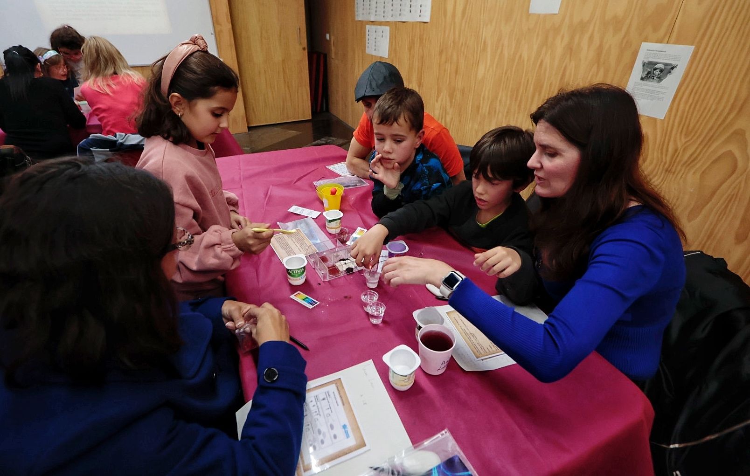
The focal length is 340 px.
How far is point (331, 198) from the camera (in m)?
1.76
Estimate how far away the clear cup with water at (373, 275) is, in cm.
126.4
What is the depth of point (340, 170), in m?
2.30
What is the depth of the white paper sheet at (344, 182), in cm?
210.0
